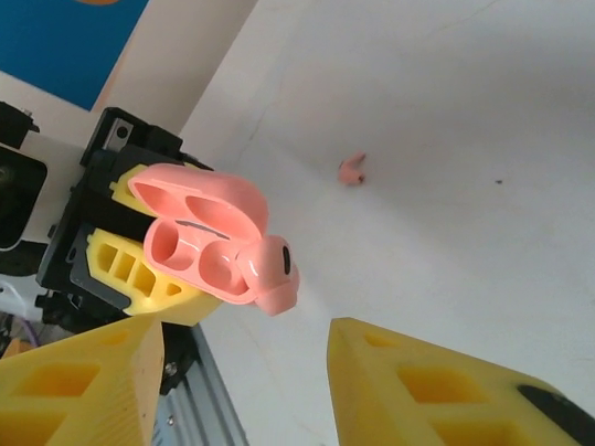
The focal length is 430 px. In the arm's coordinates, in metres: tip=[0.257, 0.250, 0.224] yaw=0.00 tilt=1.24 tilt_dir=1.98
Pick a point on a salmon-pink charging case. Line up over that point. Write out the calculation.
Salmon-pink charging case: at (209, 241)
Going straight down, the gripper lands at: (577, 414)
Error right in the image: about -0.036 m
Error up in the image: about 0.040 m
Image right, in the arm's axes = (cos(yaw), sin(yaw)) = (cos(0.00), sin(0.00)) = (1.000, 0.000)
Image up, in the arm's axes = (-sin(yaw), cos(yaw)) = (0.000, 1.000)
Move = error right * image right + error up * image up = -0.036 * (1.000, 0.000) + 0.040 * (0.000, 1.000) = (-0.036, 0.040) m
Goal = tip + move = (0.257, 0.250) + (-0.036, 0.040) = (0.221, 0.290) m
Length of the move = sqrt((-0.036)^2 + 0.040^2) = 0.054 m
Lined up before moving (within 0.02 m)? 0.054 >= 0.02, so no
